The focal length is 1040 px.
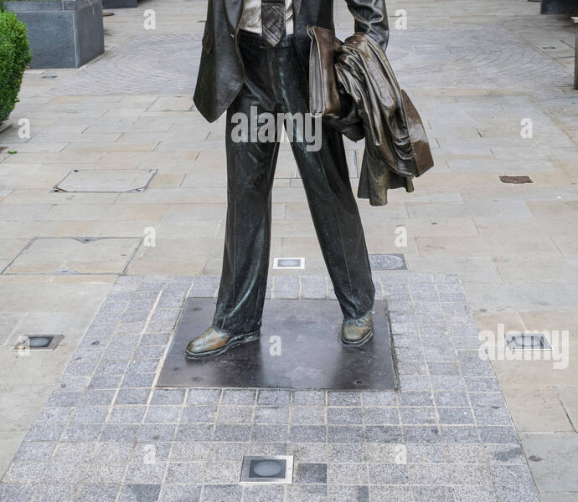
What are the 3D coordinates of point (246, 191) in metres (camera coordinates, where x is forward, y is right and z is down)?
(4.64, -0.19, -0.27)

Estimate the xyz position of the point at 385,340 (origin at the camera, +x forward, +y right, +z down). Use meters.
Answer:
(5.00, 0.46, 0.42)

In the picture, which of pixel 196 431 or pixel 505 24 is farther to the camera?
pixel 505 24

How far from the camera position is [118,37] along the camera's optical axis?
16.3 meters

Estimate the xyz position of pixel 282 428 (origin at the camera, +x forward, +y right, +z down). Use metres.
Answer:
(4.25, -0.03, 0.71)

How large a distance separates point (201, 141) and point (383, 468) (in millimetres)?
5830

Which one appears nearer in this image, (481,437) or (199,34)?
(481,437)

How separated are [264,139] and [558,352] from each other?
67.3 inches

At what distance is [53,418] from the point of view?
4.35 meters

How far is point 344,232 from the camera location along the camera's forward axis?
475 centimetres

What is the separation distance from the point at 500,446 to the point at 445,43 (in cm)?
1168

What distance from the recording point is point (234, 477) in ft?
12.8

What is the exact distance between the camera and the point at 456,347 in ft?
16.4

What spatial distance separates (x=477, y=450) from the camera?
13.3ft

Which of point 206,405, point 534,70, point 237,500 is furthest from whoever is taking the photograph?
point 534,70

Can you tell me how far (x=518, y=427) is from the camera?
427 centimetres

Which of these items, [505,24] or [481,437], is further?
[505,24]

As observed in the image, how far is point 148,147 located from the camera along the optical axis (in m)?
9.15

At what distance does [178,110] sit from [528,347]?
6.50 meters

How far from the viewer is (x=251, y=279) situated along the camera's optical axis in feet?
15.8

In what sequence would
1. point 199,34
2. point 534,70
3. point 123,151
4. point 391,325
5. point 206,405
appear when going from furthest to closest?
point 199,34
point 534,70
point 123,151
point 391,325
point 206,405

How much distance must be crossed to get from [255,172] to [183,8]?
16.6 m

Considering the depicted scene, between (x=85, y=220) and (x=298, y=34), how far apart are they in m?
3.15
